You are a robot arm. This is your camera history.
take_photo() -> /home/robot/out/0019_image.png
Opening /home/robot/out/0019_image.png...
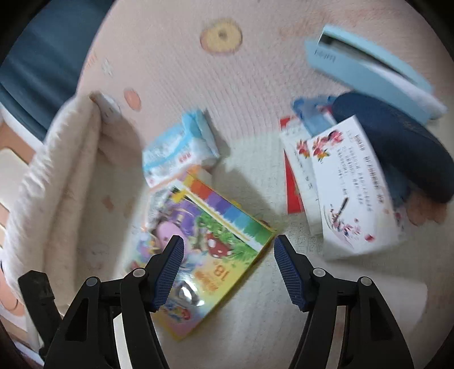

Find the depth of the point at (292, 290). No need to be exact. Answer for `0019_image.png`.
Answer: 8 cm
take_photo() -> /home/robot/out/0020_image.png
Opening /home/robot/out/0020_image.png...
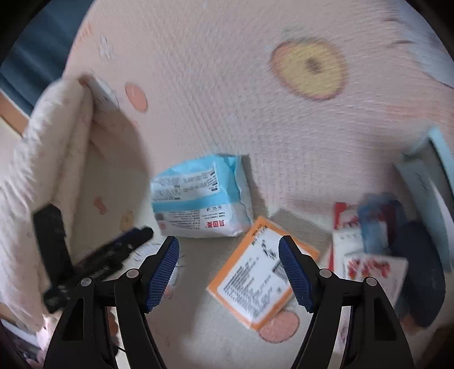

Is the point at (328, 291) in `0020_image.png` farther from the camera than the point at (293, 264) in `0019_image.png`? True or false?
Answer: false
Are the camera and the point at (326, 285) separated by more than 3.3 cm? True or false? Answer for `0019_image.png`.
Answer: true
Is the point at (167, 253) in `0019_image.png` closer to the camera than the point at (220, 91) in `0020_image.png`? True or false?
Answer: true
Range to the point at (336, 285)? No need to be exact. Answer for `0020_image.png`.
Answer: 6 cm
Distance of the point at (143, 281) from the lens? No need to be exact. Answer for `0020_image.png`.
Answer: 7 cm
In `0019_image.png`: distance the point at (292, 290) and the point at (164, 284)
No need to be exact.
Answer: 7 cm
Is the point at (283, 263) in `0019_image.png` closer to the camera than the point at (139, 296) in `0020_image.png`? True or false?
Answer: false
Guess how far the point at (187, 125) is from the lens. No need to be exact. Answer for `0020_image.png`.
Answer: 24 cm
